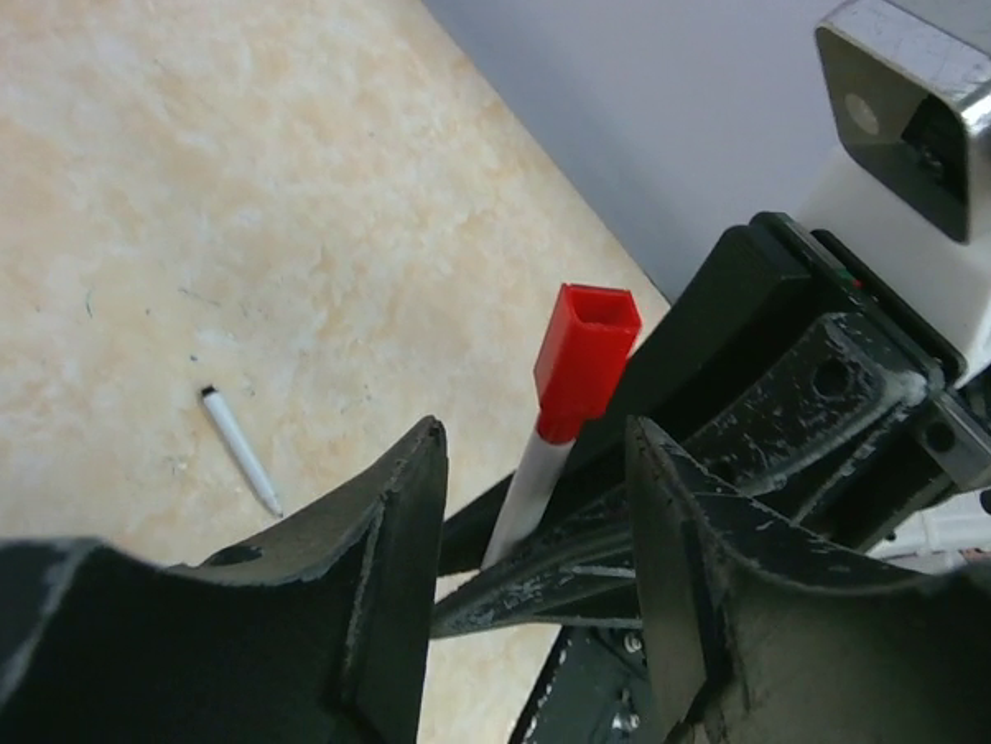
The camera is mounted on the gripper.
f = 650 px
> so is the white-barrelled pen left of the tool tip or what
Yes.
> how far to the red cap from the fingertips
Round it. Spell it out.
Five centimetres.
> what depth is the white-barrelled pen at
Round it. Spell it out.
Thirty-six centimetres.
